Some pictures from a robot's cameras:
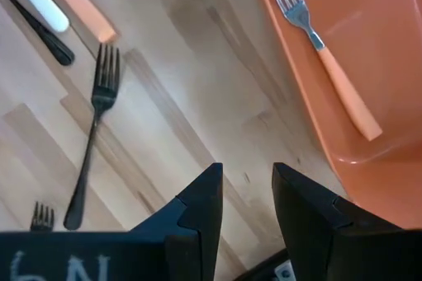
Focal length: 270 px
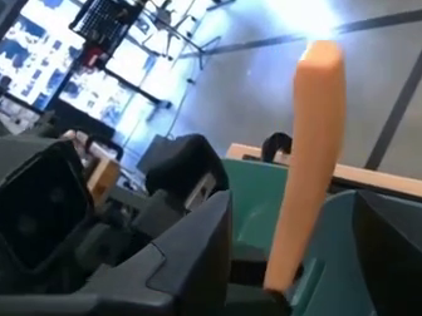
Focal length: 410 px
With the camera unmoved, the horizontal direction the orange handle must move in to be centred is left.
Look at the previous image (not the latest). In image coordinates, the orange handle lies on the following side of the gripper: right.
